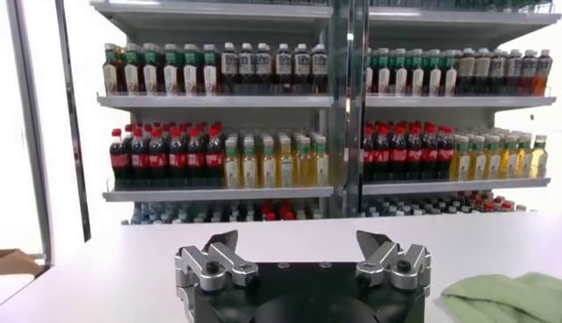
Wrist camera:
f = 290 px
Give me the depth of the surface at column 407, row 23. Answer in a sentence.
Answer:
I'd say 119.4 centimetres.
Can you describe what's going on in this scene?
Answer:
A black and silver robotic gripper is in front of a white surface, facing brightly lit metal shelves stocked with rows of bottled drinks. A piece of green fabric rests on the surface at the right, and part of a brown cardboard-like object shows at the left edge.
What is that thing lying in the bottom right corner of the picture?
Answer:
It's a crumpled green cloth.
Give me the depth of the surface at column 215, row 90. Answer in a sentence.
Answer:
I'd estimate 112.5 centimetres.
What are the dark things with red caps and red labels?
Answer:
They are bottles of a dark drink that looks like cola.
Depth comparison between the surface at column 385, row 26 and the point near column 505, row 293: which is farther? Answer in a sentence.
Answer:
It's the surface at column 385, row 26.
